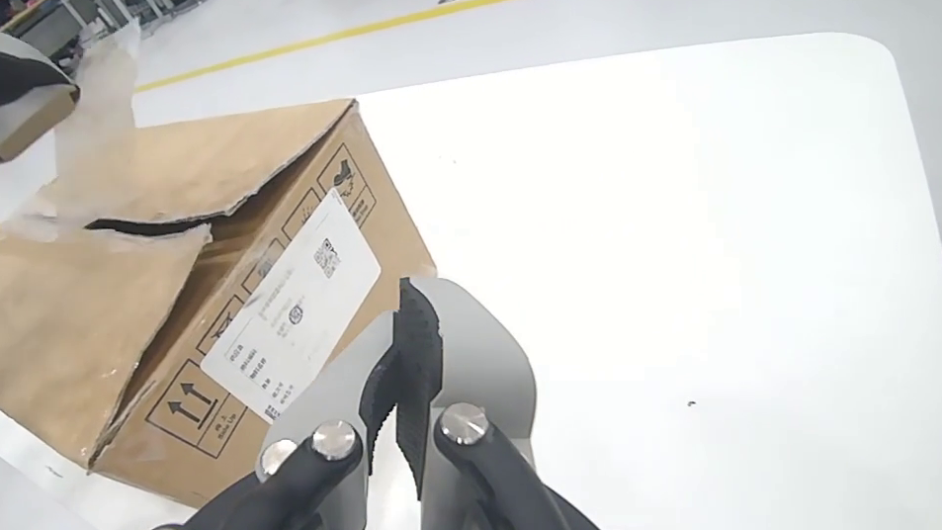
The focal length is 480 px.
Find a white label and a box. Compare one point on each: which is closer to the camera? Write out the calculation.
White label: at (285, 334), depth ~ 27.0 cm
Box: at (134, 349), depth ~ 21.3 cm
Comparison: 21.3 < 27.0
Closer: box
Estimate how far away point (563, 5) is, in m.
1.81
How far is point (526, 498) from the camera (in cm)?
7.5
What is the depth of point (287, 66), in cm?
250.6
